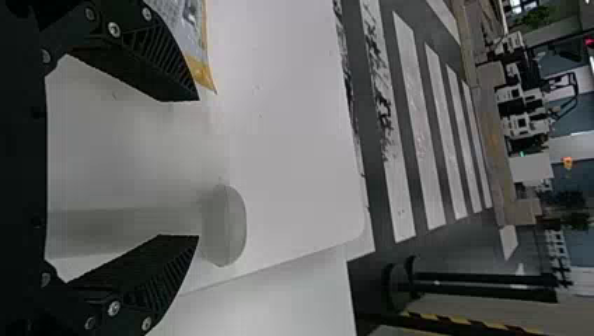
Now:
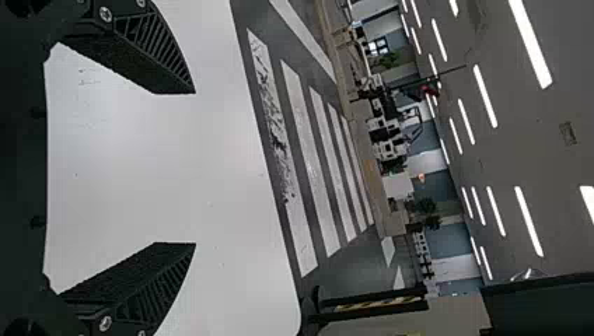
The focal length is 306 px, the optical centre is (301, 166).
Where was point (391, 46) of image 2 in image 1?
[543, 1]
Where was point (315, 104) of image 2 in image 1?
[431, 65]
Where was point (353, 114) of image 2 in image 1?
[479, 80]
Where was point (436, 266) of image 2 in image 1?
[577, 275]
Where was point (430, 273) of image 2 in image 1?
[567, 282]
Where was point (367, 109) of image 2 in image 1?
[498, 75]
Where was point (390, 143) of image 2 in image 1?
[525, 117]
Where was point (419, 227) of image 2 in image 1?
[556, 224]
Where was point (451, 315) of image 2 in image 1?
out of view
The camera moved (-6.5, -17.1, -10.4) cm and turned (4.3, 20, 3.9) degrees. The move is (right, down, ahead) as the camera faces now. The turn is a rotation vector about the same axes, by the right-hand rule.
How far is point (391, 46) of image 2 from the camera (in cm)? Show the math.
Match in image 1: (543, 1)
Lens distortion: small
Corrected for the turn = (543, 1) rotated by (-4.3, -20, -3.9) degrees = (390, 44)
Disparity in y = 44 - 46 = -2 px, too small to triangulate
Depth by eye ~ 1445.7 cm
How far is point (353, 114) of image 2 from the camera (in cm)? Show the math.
Match in image 1: (479, 80)
Lens distortion: small
Corrected for the turn = (479, 80) rotated by (-4.3, -20, -3.9) degrees = (350, 106)
Disparity in y = 106 - 114 = -8 px, too small to triangulate
Depth by eye ~ 672.5 cm
